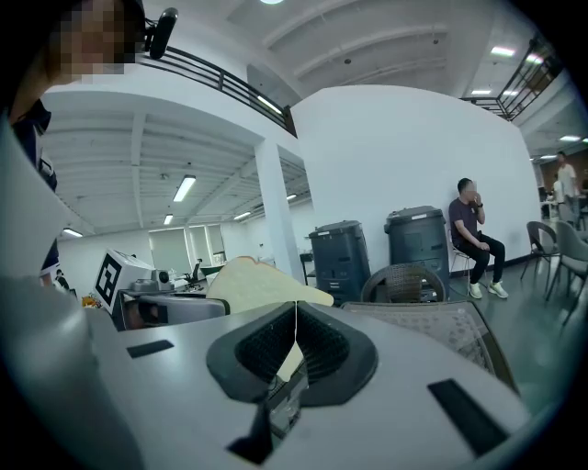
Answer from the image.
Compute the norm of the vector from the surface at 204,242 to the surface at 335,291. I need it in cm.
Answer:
498.6cm.
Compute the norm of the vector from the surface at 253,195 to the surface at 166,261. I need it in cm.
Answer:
391.7cm.
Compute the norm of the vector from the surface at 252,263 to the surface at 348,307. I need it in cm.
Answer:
64.5cm.
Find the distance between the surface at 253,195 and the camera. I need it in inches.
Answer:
175.8in.
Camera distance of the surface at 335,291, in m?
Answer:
1.451m.
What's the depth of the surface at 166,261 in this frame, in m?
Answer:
3.858m.
